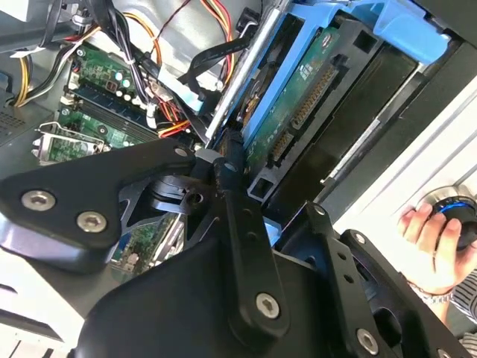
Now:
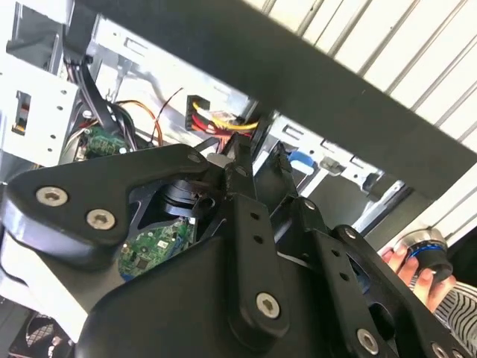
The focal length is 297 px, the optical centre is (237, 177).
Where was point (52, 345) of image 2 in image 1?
hidden
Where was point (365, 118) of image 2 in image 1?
out of view
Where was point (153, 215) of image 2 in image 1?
on the gripper
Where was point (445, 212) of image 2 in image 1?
[474, 164]
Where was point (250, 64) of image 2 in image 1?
out of view
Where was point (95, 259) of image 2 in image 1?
on the gripper
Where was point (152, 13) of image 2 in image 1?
out of view
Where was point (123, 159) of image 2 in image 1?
on the gripper
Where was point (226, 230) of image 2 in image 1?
on the gripper
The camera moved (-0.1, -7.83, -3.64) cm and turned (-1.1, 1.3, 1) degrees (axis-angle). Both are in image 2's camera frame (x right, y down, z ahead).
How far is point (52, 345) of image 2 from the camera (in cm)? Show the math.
In image 1: hidden, so can't triangulate
Depth ≈ 35.0 cm
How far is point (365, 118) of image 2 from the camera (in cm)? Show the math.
In image 1: out of view, so can't triangulate
Depth ≈ 15.6 cm
